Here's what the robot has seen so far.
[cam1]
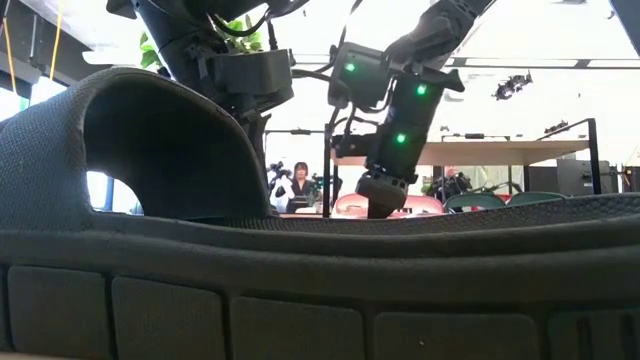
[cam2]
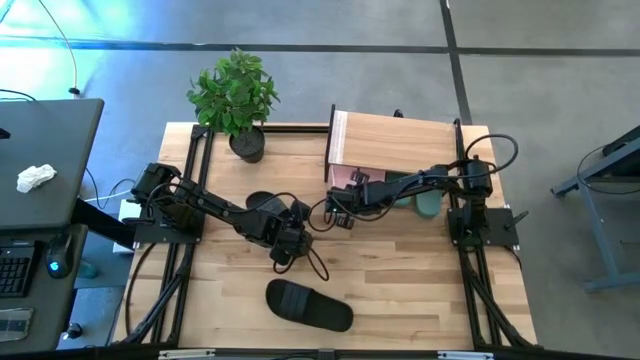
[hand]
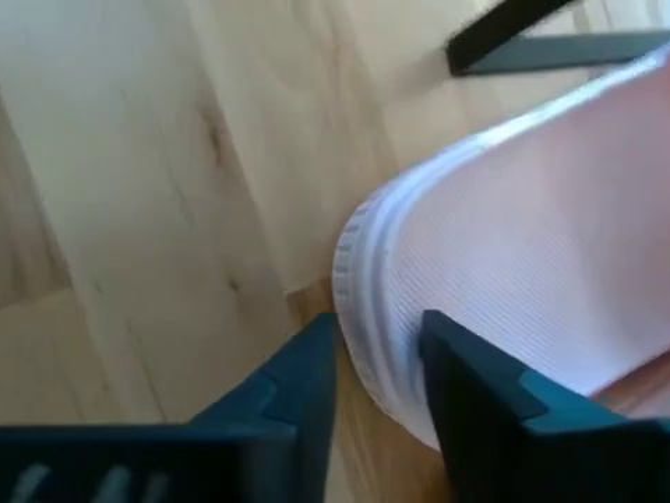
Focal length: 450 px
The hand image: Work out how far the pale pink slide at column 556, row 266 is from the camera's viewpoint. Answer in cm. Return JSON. {"result_cm": 13.0}
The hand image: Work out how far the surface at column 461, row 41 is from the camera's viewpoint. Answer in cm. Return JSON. {"result_cm": 13.3}
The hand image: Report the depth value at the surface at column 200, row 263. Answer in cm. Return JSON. {"result_cm": 10.7}
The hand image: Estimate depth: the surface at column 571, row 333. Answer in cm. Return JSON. {"result_cm": 12.8}
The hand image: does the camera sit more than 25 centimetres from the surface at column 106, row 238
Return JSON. {"result": false}
